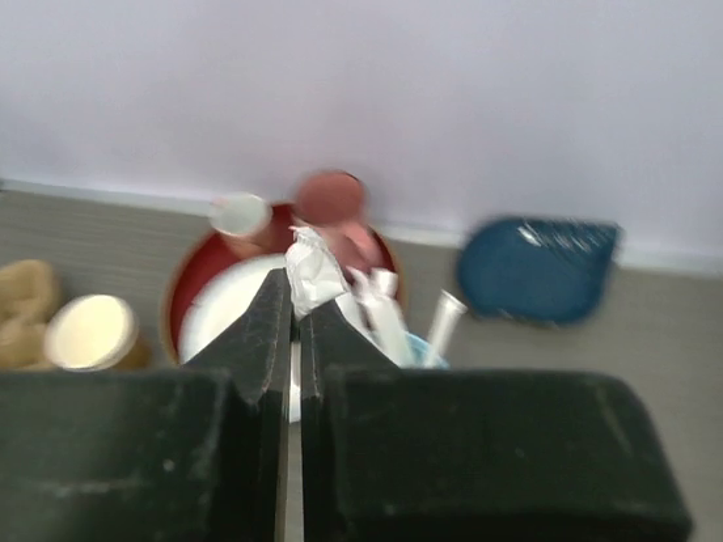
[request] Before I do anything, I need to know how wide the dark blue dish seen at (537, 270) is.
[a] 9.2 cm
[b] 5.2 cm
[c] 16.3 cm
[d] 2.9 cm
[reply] c
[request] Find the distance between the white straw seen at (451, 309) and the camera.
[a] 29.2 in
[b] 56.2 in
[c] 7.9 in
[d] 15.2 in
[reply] d
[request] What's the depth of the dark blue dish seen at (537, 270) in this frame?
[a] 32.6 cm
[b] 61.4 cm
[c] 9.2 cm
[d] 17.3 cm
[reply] b
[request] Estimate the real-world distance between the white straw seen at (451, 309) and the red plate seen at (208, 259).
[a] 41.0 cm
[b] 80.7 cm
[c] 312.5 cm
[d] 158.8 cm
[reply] a
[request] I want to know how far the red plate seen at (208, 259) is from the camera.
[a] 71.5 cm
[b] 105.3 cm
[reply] a
